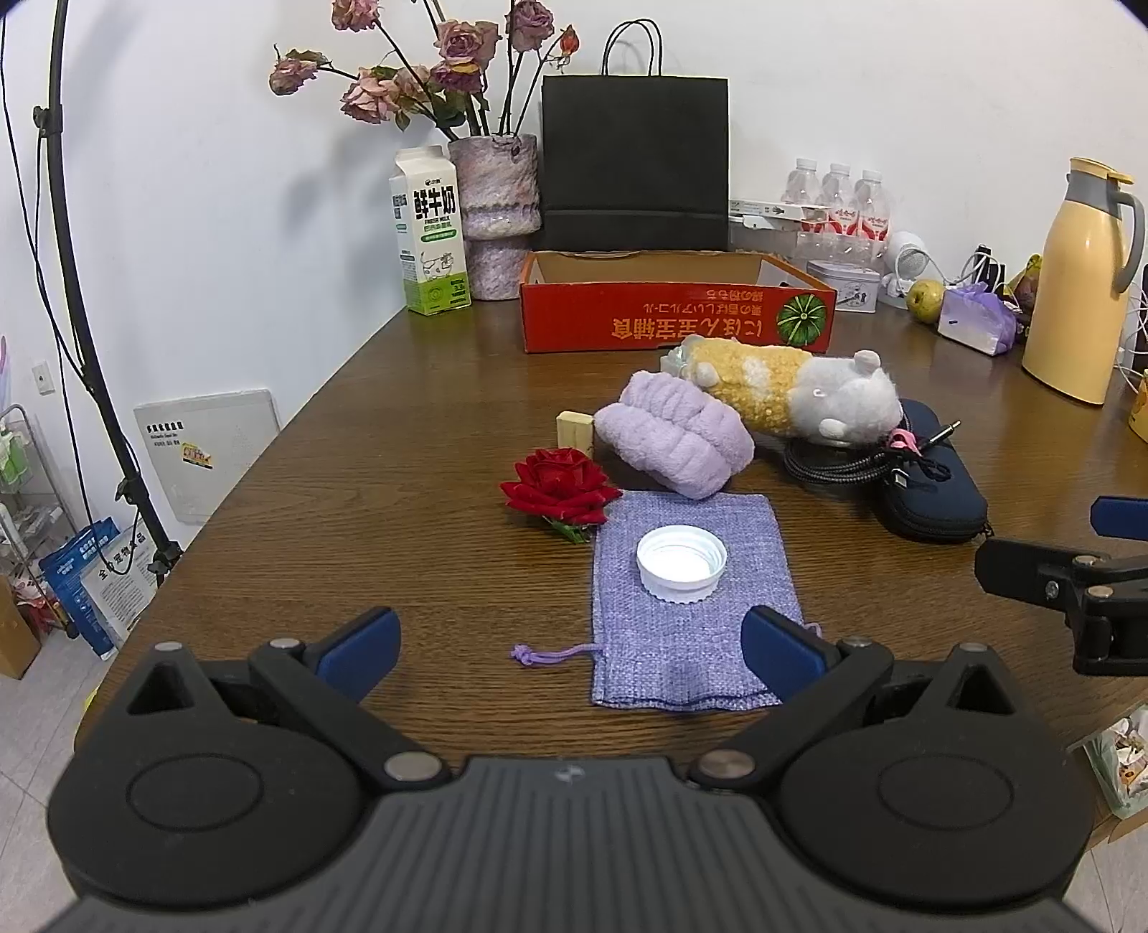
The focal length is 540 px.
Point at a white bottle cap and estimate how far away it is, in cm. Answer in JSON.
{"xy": [682, 562], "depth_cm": 23.9}
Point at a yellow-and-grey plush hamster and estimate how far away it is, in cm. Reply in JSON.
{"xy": [797, 392], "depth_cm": 28.9}
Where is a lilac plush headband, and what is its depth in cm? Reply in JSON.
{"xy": [675, 446], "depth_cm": 27.9}
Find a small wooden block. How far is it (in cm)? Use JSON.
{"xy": [576, 431], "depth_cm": 33.0}
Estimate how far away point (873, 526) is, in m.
0.278
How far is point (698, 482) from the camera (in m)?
0.276
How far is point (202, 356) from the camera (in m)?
0.887
